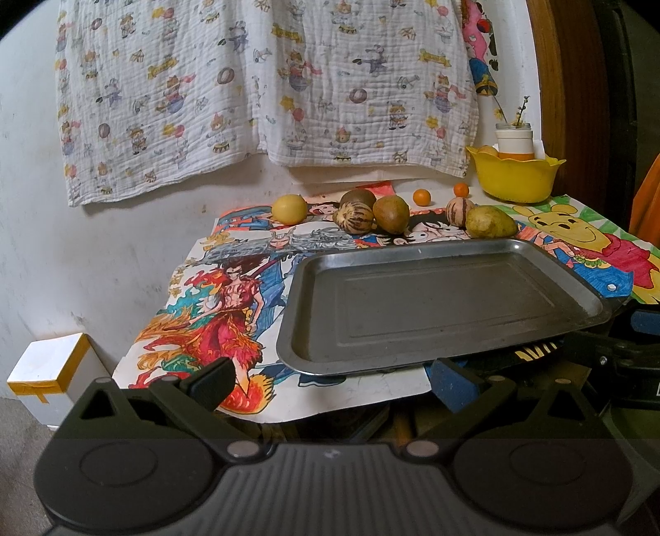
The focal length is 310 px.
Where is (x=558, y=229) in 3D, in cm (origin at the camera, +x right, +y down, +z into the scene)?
(39.2, -9.8, 41.9)

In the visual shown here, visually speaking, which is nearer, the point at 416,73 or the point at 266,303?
the point at 266,303

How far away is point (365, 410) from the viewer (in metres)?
0.19

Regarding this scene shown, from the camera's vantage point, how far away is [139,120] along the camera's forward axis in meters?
0.49

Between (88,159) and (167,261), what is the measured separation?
1.119ft

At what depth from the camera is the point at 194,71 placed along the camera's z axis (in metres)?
0.47

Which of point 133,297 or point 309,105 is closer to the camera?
point 309,105

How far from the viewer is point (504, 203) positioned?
0.55m

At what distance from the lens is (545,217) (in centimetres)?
47.1

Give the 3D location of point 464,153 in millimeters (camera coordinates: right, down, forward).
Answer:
(298, -302, 604)

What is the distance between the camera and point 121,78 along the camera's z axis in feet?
1.41

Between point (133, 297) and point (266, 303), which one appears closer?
point (266, 303)

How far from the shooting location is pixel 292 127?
51.4cm

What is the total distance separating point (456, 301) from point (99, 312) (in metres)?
0.93

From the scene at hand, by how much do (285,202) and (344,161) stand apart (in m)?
0.17

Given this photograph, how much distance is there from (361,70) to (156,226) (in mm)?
575

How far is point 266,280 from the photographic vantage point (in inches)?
14.16
